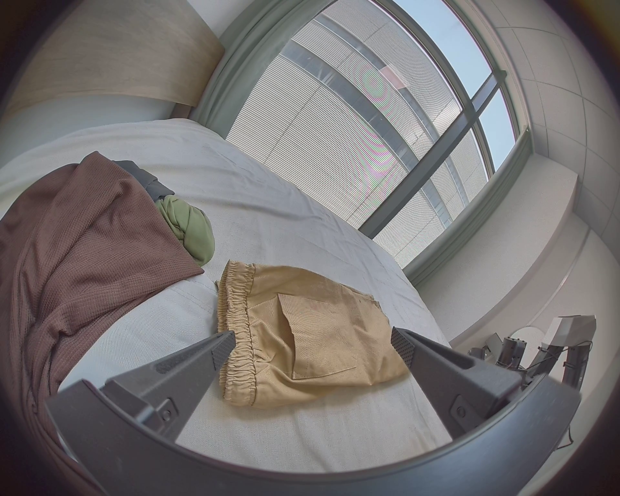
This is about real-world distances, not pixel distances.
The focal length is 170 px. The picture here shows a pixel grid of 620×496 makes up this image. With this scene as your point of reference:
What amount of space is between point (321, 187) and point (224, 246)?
1.054m

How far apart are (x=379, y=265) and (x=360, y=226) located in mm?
633

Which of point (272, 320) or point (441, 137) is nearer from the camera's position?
point (272, 320)

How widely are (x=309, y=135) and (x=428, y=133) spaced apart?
1.015 metres

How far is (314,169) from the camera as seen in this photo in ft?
3.670

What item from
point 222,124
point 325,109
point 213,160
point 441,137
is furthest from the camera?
point 441,137

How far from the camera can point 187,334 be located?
13.0 cm

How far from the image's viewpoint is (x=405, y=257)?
5.518 ft

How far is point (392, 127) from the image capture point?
999 mm

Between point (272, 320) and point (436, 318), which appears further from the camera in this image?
point (436, 318)

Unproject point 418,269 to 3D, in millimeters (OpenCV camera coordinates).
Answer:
(1224, 231, 1652)

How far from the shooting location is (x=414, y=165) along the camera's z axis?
1.205 metres

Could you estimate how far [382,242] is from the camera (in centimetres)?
152.8

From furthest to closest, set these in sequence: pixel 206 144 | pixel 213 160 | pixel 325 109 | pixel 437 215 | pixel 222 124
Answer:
pixel 437 215 → pixel 325 109 → pixel 222 124 → pixel 206 144 → pixel 213 160

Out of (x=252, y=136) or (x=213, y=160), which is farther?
(x=252, y=136)

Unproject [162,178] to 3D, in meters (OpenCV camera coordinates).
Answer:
(-0.319, -0.153, 0.276)

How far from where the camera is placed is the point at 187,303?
0.148 meters

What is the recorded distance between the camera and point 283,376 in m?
0.155

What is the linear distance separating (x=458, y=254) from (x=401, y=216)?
3.196 ft

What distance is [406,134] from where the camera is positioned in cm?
104.0

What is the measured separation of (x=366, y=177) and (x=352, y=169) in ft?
0.469

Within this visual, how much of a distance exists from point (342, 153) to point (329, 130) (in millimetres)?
187

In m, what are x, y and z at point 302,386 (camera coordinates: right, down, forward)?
(-0.007, 0.162, 0.163)
